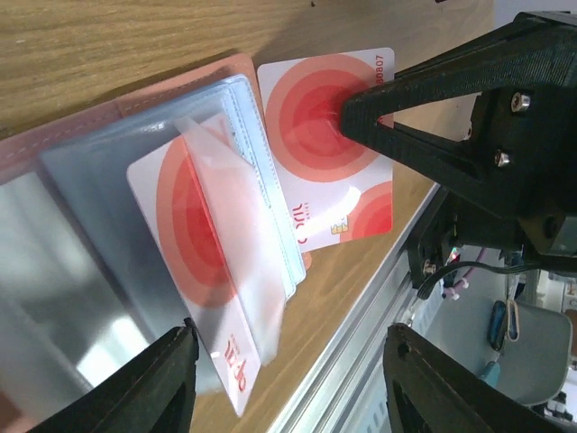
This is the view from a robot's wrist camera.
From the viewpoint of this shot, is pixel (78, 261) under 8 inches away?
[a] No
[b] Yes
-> b
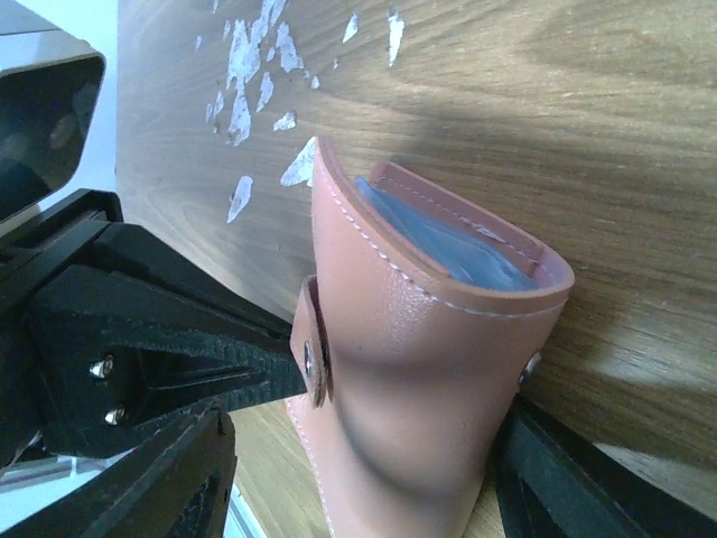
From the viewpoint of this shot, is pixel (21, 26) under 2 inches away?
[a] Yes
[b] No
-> b
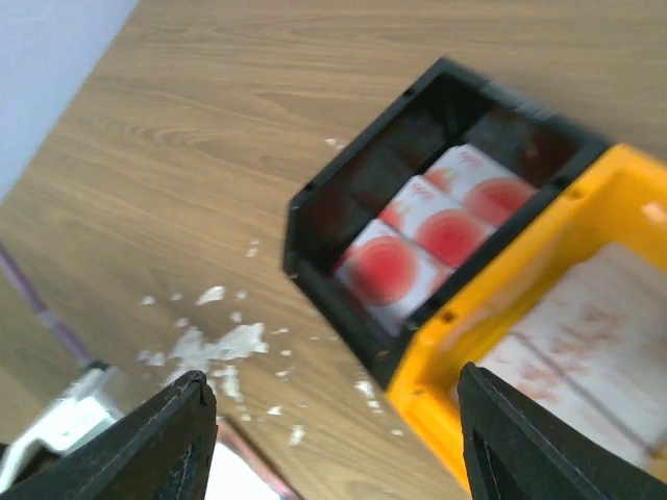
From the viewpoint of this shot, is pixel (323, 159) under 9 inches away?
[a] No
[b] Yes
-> a
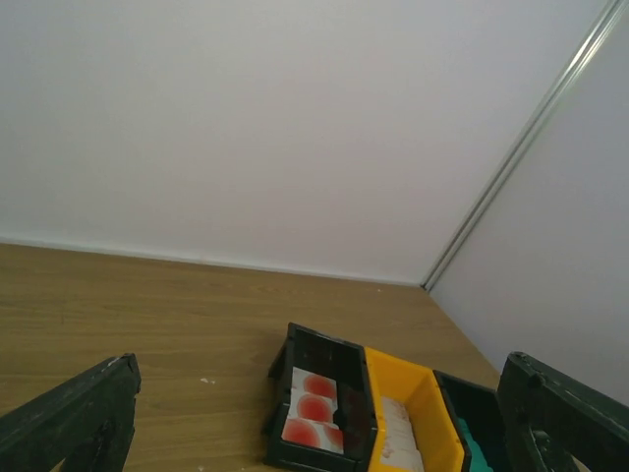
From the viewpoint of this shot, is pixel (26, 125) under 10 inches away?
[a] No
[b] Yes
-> a
